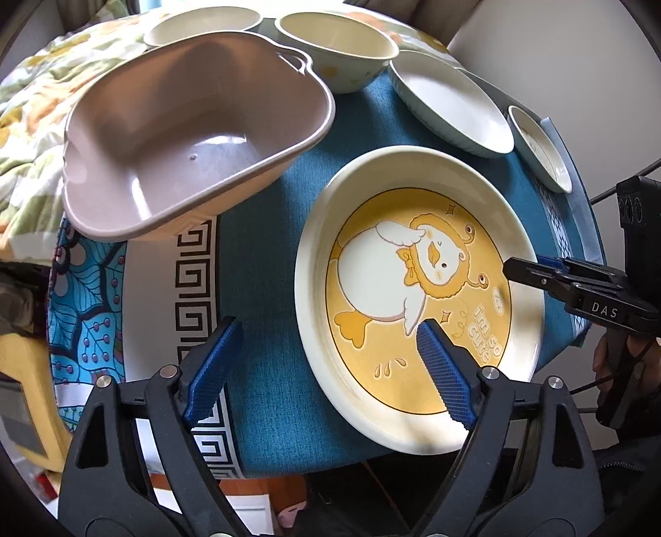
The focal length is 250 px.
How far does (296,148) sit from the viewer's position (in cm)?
10.1

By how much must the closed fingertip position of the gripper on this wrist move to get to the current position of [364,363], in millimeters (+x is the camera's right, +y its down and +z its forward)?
(19, 27, 6)

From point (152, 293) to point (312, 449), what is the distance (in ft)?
0.425

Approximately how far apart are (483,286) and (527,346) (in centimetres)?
6.2

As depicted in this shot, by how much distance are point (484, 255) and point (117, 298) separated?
0.260m

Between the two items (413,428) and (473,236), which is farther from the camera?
(473,236)

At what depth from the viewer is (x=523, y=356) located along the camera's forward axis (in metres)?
0.138

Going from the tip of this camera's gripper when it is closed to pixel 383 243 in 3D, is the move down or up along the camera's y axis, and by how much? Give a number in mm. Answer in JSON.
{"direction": "up", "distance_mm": 43}

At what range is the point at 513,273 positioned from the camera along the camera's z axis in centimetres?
15.7

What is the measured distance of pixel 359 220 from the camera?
6.38 inches

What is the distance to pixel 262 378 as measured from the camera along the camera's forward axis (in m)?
0.123

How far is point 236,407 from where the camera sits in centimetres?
11.3

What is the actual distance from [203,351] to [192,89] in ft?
0.595

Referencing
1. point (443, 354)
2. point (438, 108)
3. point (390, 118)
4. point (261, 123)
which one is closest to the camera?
point (443, 354)

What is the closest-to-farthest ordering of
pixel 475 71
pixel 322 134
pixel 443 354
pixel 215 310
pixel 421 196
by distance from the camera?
pixel 443 354, pixel 322 134, pixel 215 310, pixel 421 196, pixel 475 71

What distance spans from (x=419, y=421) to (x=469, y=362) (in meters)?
0.074

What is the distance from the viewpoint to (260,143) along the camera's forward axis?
159mm

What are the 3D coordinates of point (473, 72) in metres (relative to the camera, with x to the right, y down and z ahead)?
(0.654, -0.849, 0.798)

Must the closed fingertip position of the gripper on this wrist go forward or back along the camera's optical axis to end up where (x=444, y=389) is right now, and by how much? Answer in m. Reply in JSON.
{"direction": "back", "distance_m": 0.051}

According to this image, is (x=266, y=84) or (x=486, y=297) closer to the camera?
(x=266, y=84)

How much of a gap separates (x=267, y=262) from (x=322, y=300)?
3.9 cm

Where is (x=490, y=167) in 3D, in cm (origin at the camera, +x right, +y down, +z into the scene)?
(19.3, -10.9, 25.1)

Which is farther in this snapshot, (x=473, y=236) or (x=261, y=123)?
(x=473, y=236)

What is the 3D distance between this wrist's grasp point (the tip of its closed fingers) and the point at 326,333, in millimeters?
10

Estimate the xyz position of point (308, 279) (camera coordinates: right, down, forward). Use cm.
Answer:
(-1.0, 1.0, 11.4)

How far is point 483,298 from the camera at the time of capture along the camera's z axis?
0.541 feet

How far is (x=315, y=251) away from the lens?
0.120m
